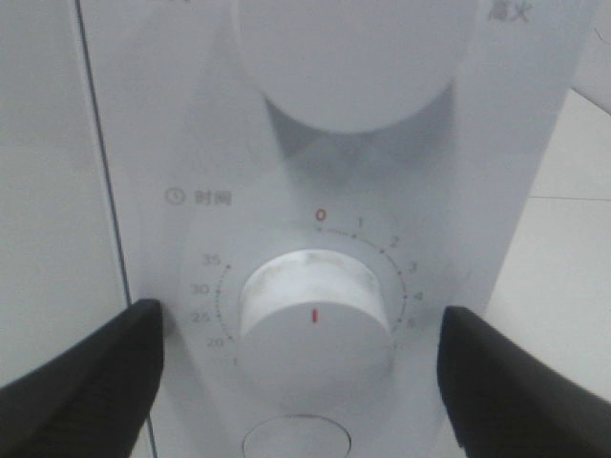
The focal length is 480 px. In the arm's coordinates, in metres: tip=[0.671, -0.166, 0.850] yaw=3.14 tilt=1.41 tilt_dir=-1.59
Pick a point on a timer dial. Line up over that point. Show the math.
Timer dial: pixel (315, 316)
Where the gripper would land: (326, 372)
Offset right in the picture ~ -0.005 m
Offset up in the picture ~ -0.004 m
Picture right, in the arm's axes = (cos(yaw), sin(yaw)) = (cos(3.14), sin(3.14)) = (-1.000, 0.002)
Picture up, in the arm's axes = (-sin(yaw), cos(yaw)) = (-0.002, -1.000)
Move = offset right * picture right + offset up * picture up = -0.005 * (-1.000, 0.002) + (-0.004) * (-0.002, -1.000) = (0.005, 0.004) m
New position = tip + move = (0.671, -0.166) + (0.005, 0.004) = (0.676, -0.162) m
Distance to move = sqrt(0.005**2 + 0.004**2) = 0.006 m
Lined up before the move (within 0.02 m)? 0.006 < 0.02, so yes
